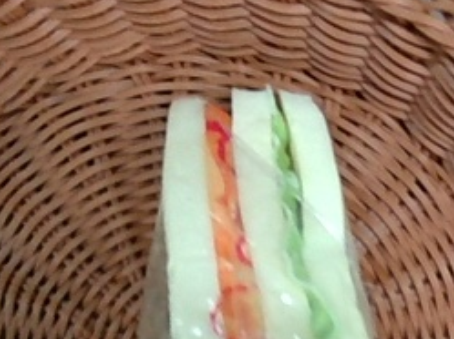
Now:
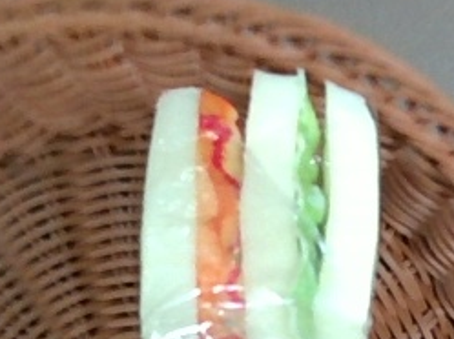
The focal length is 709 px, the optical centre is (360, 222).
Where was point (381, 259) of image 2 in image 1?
[418, 181]
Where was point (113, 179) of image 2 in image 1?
[153, 105]
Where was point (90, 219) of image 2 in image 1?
[132, 145]
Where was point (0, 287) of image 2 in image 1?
[46, 213]
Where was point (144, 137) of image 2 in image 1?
[182, 65]
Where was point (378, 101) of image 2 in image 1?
[415, 11]
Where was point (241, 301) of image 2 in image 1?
moved
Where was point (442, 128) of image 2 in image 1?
out of view
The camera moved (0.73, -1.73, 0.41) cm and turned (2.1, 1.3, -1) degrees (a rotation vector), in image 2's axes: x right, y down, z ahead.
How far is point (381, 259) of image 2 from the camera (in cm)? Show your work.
Match in image 1: (418, 181)
Lens distortion: small
Without the rotation = (418, 181) rotated by (-2.1, -1.3, 1) degrees = (402, 208)
Disparity in y = 208 - 259 = -51 px
Pixels from centre = 208 - 222 = -14 px
Depth = (focal length · move down - pixels from centre · move ahead) / disparity = (709 · (-1.73) - (-14) · 0.41) / (-51) = (-1226.57 - (-5.74)) / (-51) = -1220.83 / (-51) = 23.9 cm
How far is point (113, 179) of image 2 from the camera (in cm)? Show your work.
Match in image 1: (153, 105)
Lens distortion: small
Without the rotation = (153, 105) rotated by (-2.1, -1.3, 1) degrees = (138, 127)
Disparity in y = 127 - 179 = -52 px
Pixels from centre = 127 - 222 = -95 px
Depth = (focal length · move down - pixels from centre · move ahead) / disparity = (709 · (-1.73) - (-95) · 0.41) / (-52) = (-1226.57 - (-38.95)) / (-52) = -1187.62 / (-52) = 22.8 cm
